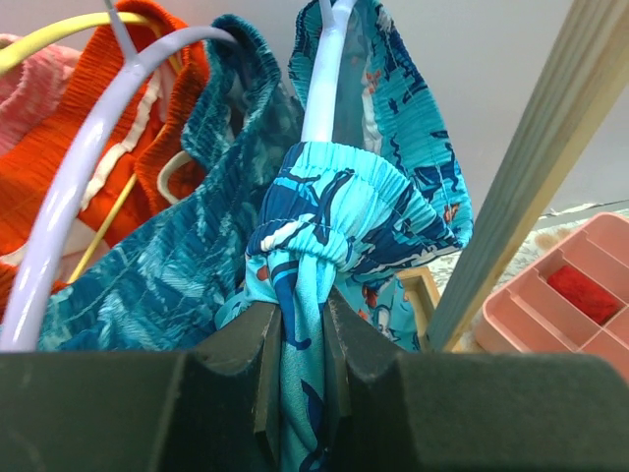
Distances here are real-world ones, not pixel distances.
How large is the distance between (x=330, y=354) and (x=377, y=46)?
0.167 m

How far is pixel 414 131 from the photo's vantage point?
0.658 feet

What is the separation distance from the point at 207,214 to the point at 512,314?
1.655 ft

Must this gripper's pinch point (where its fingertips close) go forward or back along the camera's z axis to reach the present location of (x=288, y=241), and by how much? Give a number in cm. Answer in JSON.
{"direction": "back", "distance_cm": 3.9}

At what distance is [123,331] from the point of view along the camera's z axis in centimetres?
15.9

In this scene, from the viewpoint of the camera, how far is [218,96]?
28.1 centimetres

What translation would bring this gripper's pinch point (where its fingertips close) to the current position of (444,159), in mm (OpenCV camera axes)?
(71, -58, 44)

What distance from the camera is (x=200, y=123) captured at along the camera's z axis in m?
0.268

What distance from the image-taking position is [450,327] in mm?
466

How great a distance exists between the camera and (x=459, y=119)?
50.5cm

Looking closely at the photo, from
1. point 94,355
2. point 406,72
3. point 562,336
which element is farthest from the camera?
point 562,336

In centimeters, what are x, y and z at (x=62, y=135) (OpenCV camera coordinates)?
(-17.6, -7.5, 27.4)

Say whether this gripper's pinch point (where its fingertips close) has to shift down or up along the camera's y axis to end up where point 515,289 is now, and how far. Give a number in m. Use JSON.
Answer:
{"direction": "down", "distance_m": 0.056}

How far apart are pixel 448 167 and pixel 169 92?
0.237 meters

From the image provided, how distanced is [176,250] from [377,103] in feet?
0.448

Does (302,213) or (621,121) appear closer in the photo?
(302,213)

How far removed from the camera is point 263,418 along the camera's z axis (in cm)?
6.7

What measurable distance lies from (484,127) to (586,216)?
0.363 meters

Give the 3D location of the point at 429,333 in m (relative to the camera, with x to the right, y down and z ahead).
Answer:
(0.174, 0.133, 0.542)

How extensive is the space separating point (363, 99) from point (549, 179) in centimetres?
14.7

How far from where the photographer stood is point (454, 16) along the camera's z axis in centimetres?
39.4

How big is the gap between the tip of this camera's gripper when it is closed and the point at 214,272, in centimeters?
9.9

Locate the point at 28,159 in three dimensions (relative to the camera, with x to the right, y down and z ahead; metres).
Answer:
(-0.188, -0.054, 0.258)

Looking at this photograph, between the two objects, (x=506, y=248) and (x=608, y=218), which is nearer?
(x=506, y=248)

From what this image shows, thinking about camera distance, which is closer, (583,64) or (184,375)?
(184,375)

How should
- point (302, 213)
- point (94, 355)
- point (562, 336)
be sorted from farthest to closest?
point (562, 336) → point (302, 213) → point (94, 355)

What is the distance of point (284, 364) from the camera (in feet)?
0.341
